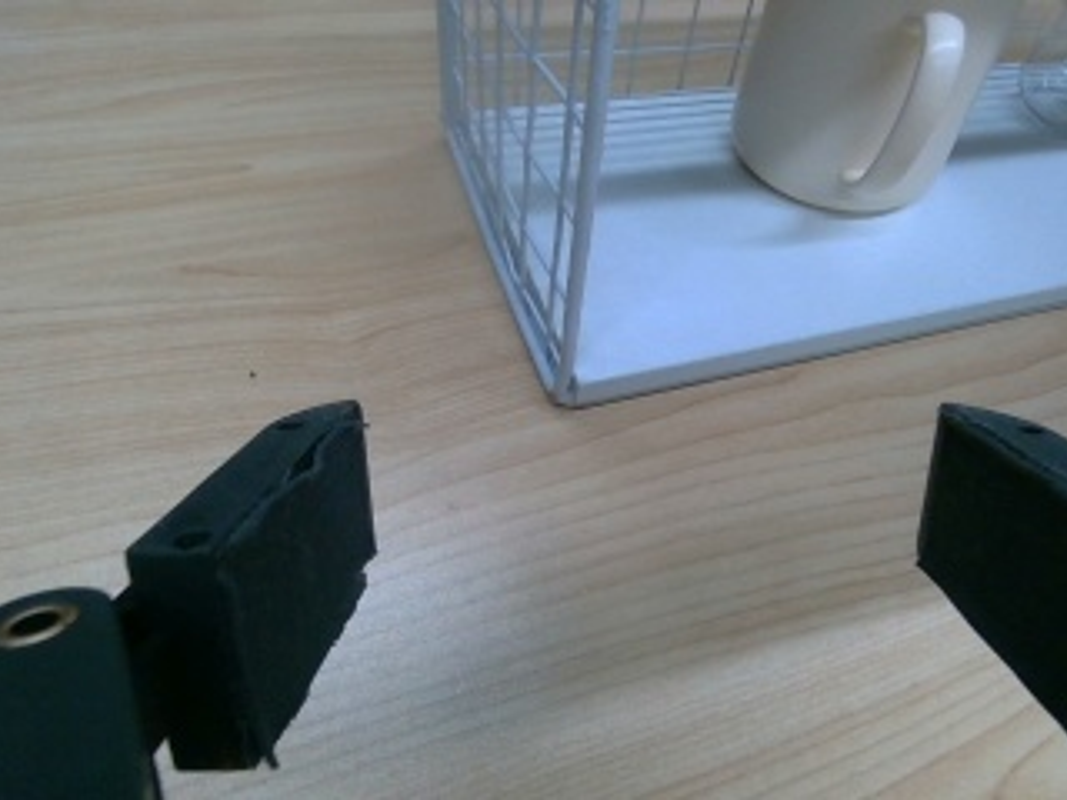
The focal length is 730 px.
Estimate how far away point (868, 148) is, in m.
0.246
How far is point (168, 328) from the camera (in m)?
0.231
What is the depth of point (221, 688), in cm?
6.7
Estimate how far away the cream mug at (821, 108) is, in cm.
25.1
